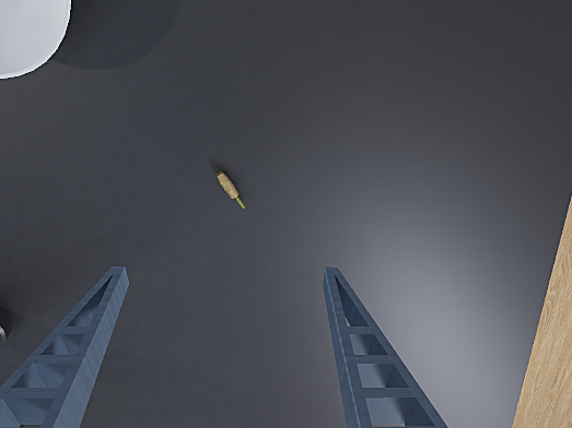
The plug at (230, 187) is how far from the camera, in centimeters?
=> 37.9 cm
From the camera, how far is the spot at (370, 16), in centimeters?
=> 30.9 cm
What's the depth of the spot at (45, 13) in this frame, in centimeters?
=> 27.8 cm
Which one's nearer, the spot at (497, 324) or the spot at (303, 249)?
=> the spot at (303, 249)
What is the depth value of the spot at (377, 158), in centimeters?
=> 38.3 cm
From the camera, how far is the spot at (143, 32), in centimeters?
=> 30.2 cm
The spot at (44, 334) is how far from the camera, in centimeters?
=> 51.0 cm
